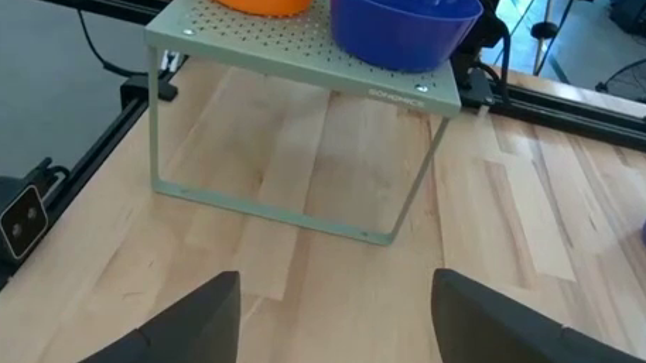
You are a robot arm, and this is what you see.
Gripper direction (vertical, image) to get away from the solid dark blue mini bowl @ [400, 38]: down.
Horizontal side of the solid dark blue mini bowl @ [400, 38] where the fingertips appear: left
